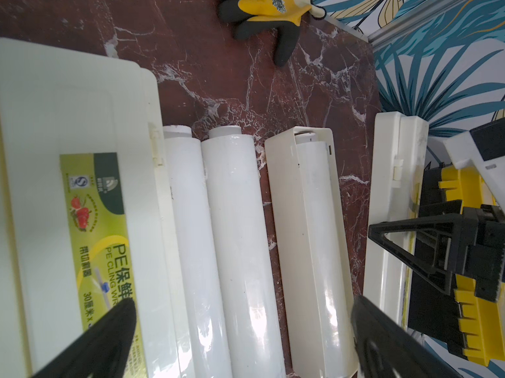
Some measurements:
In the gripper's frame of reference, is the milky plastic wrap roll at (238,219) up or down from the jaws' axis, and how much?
The TCP, moving up or down in gripper coordinates to center on the milky plastic wrap roll at (238,219), needs to go 5.6 cm down.
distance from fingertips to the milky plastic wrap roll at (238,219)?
The separation between the fingertips and the milky plastic wrap roll at (238,219) measures 14.6 cm.
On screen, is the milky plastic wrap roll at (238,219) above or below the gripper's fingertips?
In the image, the milky plastic wrap roll at (238,219) is above the gripper's fingertips.
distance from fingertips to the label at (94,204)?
The separation between the fingertips and the label at (94,204) measures 10.8 cm.
